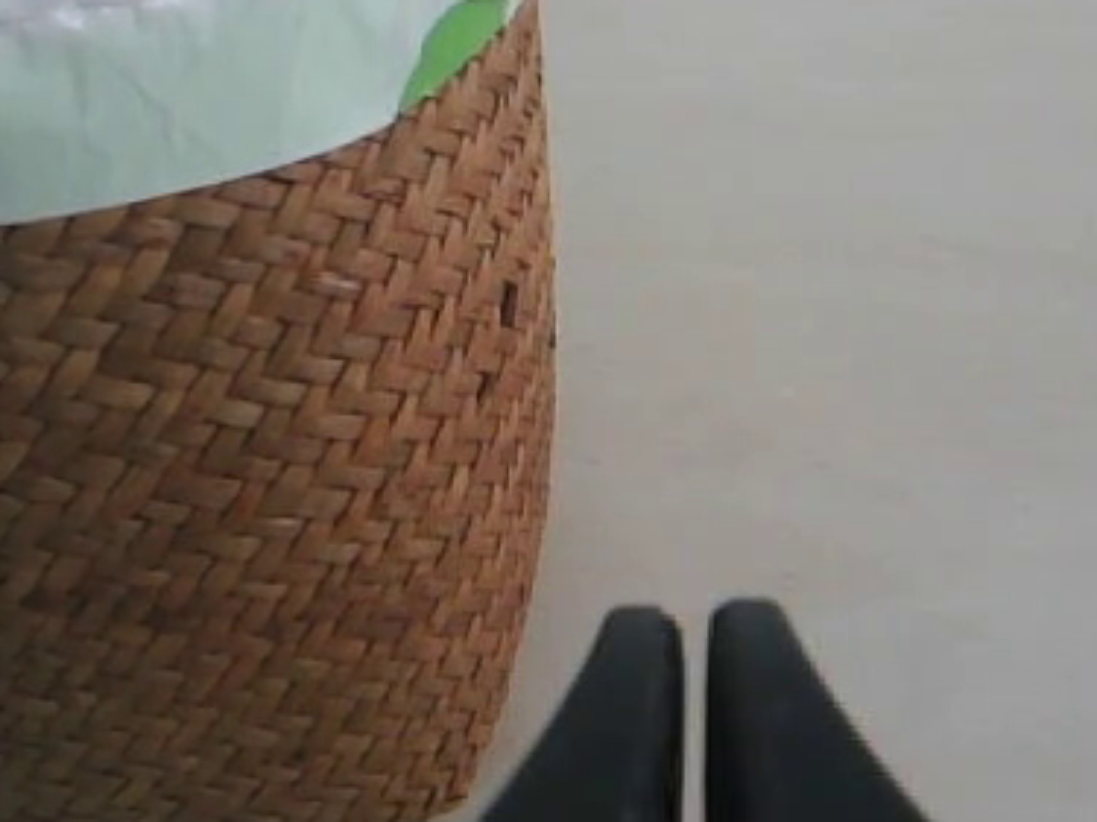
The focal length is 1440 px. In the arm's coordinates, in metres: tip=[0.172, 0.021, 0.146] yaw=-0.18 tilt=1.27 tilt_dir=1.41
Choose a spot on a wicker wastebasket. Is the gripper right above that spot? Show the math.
Wicker wastebasket: pixel (156, 501)
Where the gripper would land: below the image
Offset right in the image ≈ -0.087 m
Offset up in the image ≈ 0.089 m
Image right, in the arm's axes = (cos(yaw), sin(yaw)) = (cos(-0.18), sin(-0.18)) = (0.984, -0.179)
Image up, in the arm's axes = (-sin(yaw), cos(yaw)) = (0.179, 0.984)
Move = offset right * image right + offset up * image up = -0.087 * (0.984, -0.179) + 0.089 * (0.179, 0.984) = (-0.070, 0.103) m
Target = tip + move = (0.172, 0.021) + (-0.070, 0.103) = (0.102, 0.124) m
Distance to move = sqrt((-0.070)^2 + 0.103^2) = 0.125 m
Lined up (within 0.02 m)? 0.125 >= 0.02, so no
